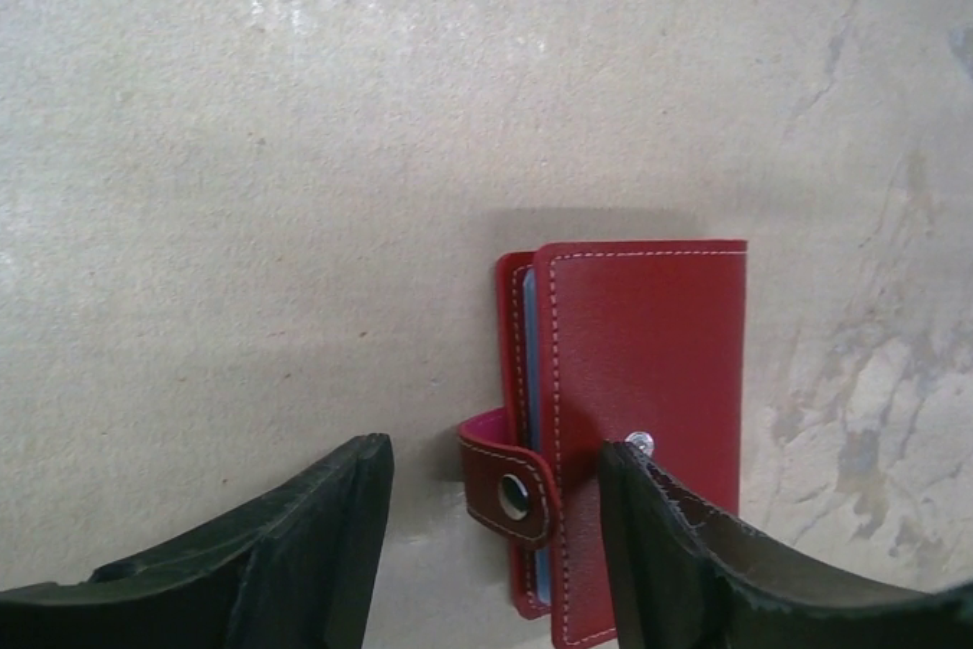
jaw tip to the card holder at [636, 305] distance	0.051 m
